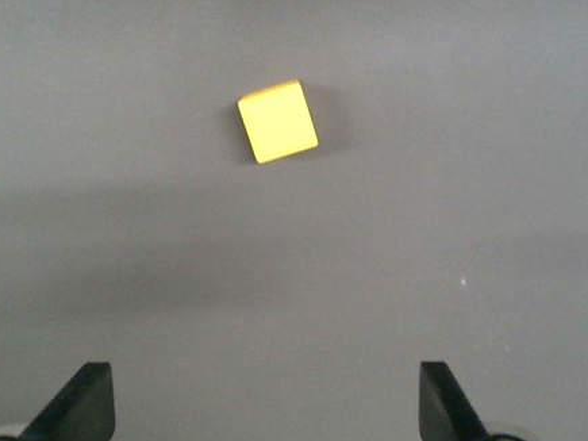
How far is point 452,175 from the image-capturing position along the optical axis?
1.530 feet

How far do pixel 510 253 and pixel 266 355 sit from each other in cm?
25.0

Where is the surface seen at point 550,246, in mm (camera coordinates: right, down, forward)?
(240, 24, 490)

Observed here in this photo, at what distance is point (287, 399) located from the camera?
53.0 cm

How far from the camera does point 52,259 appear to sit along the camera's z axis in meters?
0.48

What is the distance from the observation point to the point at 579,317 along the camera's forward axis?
513 millimetres

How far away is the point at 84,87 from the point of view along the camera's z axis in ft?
1.42

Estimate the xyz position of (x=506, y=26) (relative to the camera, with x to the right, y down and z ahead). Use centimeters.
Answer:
(17.7, -16.2, 42.9)

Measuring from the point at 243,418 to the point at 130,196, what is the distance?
25.1 cm

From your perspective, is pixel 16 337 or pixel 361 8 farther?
pixel 16 337

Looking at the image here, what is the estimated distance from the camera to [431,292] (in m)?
0.50

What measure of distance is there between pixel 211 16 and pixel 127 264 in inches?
9.15

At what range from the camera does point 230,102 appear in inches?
17.38

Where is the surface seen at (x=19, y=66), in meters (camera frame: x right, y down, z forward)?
(-0.230, -0.128, 0.427)

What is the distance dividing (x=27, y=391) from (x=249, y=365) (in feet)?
0.72

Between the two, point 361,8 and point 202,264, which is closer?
point 361,8

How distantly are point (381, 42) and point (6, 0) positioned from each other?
0.31 metres

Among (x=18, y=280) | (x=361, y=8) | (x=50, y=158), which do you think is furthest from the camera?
(x=18, y=280)

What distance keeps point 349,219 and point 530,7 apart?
23.5 centimetres

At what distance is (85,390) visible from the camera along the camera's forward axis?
135 mm

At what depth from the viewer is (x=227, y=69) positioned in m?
0.43

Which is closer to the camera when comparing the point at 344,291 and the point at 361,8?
the point at 361,8

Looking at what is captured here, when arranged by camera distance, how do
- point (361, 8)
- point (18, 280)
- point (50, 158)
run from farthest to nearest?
point (18, 280), point (50, 158), point (361, 8)
